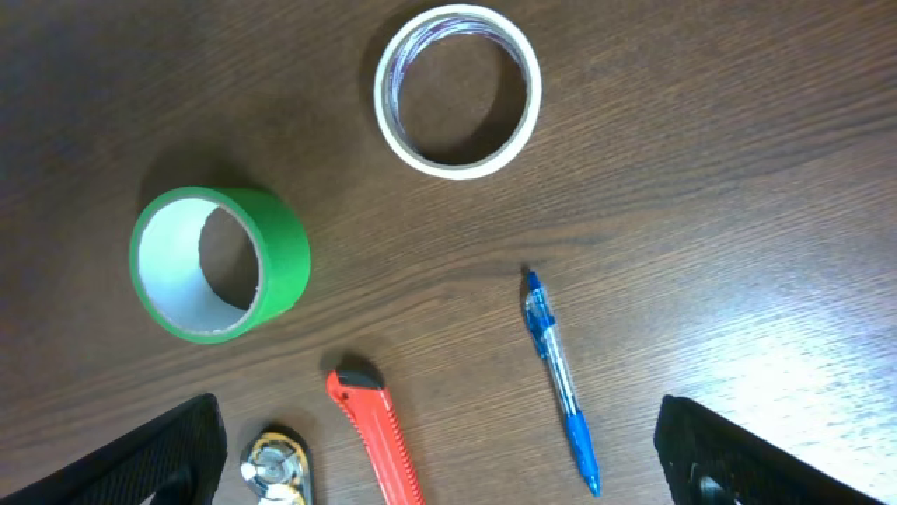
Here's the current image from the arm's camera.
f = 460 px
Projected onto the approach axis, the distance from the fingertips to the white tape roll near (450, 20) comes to 0.202 meters.
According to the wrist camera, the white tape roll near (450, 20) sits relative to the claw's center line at 0.083 meters up.
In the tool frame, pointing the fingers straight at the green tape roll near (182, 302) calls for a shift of 0.163 meters to the left and 0.074 meters down.
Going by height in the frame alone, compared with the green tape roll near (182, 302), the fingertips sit lower.
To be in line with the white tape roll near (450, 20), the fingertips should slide 0.002 meters to the right.
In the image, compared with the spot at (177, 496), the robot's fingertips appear higher.
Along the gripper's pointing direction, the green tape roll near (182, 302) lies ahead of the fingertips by 0.169 meters.
